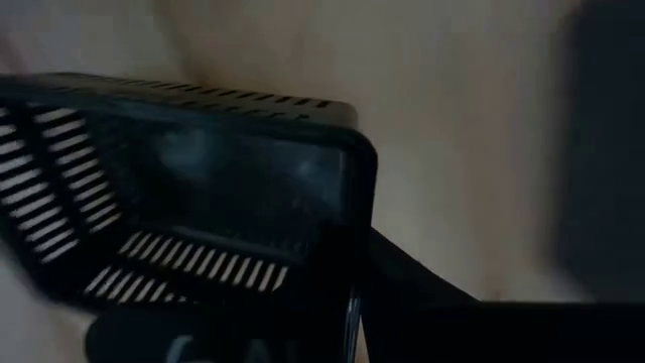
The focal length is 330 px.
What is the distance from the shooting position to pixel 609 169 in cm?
18.9

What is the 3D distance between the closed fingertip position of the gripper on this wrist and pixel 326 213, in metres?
0.06

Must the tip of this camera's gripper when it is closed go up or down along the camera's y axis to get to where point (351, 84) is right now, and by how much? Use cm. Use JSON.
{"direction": "up", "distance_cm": 6.9}

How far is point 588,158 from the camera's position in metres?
0.18

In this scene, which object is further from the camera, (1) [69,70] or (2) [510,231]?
(2) [510,231]

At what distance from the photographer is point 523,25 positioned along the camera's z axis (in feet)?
0.52

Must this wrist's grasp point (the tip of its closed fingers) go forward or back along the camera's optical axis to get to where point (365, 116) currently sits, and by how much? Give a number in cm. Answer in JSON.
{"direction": "forward", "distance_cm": 5.9}

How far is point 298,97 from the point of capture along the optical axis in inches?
6.19

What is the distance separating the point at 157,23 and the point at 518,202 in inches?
8.43

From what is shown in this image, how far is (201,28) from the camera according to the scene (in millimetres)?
149

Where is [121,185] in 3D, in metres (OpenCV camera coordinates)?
(-0.110, 0.000, 0.175)

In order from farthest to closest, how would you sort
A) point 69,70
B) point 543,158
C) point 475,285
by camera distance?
point 475,285 > point 543,158 > point 69,70

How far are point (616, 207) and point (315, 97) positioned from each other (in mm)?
195

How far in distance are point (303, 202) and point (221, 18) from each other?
9.5 cm

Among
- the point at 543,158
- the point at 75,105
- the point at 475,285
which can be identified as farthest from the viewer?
the point at 475,285

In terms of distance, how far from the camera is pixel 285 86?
0.526ft

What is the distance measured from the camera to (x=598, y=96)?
0.567 ft

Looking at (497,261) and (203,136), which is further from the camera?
(497,261)

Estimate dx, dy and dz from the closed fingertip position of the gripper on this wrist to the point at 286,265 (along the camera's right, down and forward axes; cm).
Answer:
(-3.0, 2.4, 6.3)

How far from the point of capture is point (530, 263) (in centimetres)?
21.0

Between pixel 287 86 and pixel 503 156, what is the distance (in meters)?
0.12

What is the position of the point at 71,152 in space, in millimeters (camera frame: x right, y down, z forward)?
(-123, -16, 157)

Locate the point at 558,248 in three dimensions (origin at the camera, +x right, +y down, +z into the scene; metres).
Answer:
(0.150, 0.041, 0.207)

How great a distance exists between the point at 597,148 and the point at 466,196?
7.8cm

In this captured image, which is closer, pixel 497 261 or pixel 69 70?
pixel 69 70

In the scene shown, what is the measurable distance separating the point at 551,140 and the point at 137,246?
23.3cm

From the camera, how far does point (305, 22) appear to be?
0.493 feet
